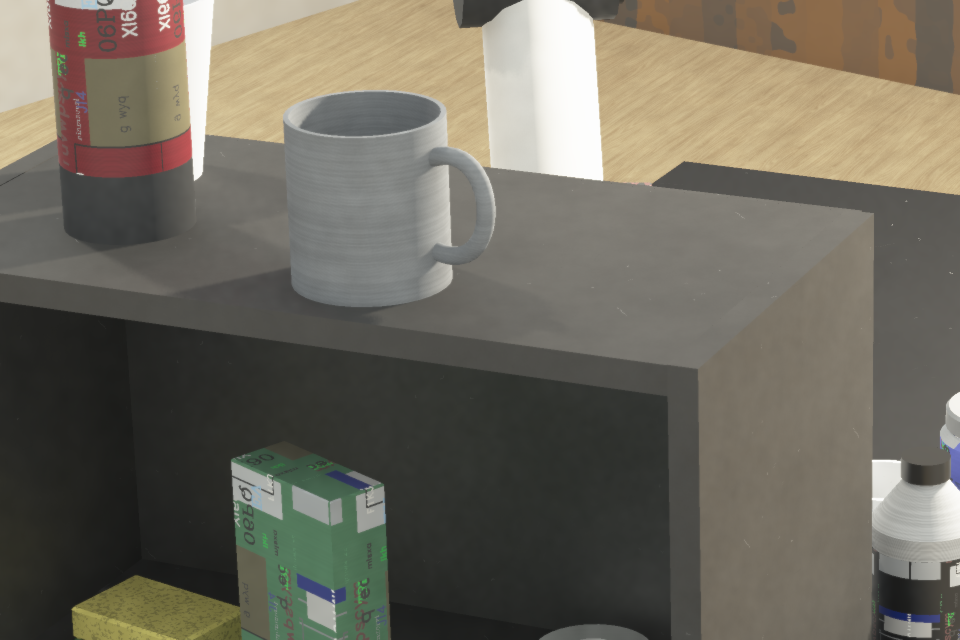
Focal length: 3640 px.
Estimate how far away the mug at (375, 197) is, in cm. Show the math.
Physical size ≈ 11.3 cm
Edge pixels: (287, 202), (492, 191)
Size in pixels = √((492 − 287)² + (202 − 191)²) = 205 px
Depth = focal length × physical size ÷ size in pixels = 3640 × 11.3 ÷ 205 = 200.6 cm
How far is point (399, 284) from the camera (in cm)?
194.1
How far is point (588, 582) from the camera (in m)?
2.23
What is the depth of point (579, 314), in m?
1.92
